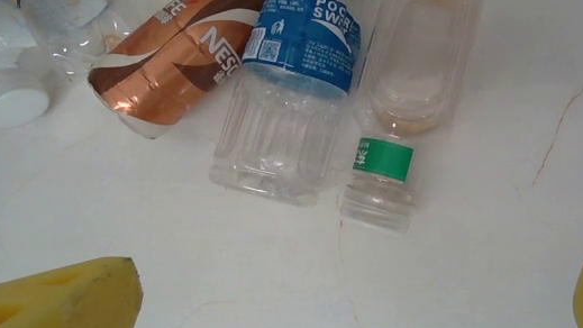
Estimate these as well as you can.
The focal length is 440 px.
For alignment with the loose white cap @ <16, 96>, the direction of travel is left.
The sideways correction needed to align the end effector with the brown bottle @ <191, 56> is 0.095 m to the left.
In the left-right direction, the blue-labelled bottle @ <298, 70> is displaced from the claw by 0.031 m to the left.
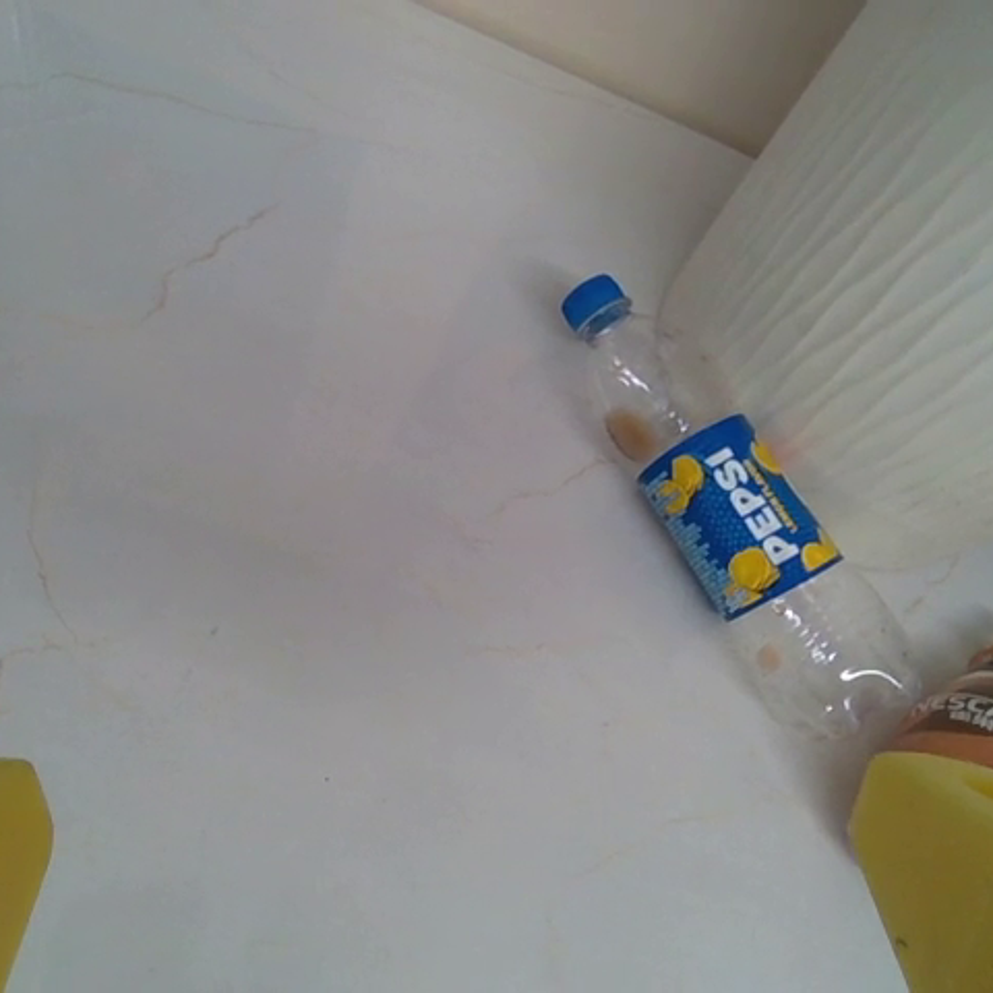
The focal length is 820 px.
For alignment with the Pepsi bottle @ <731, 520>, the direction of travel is right.
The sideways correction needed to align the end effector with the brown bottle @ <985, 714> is 0.226 m to the right.
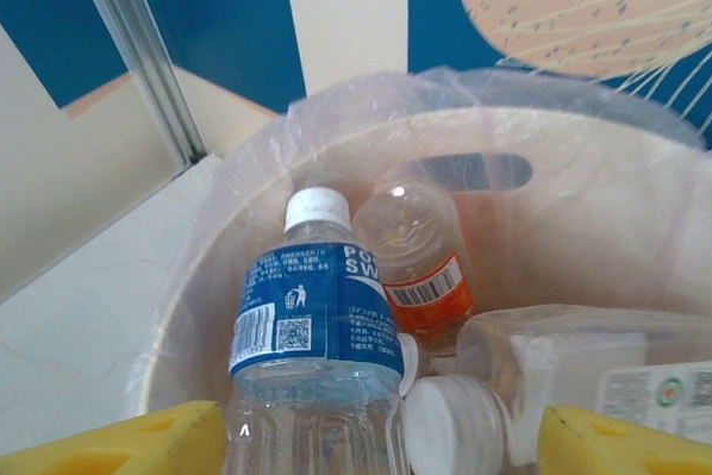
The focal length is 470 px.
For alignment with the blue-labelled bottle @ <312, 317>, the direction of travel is left.
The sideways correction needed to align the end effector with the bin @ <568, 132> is 0.093 m to the right.
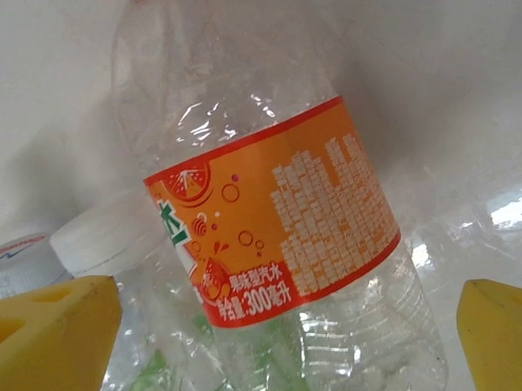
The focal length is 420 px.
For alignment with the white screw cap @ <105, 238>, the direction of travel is left.
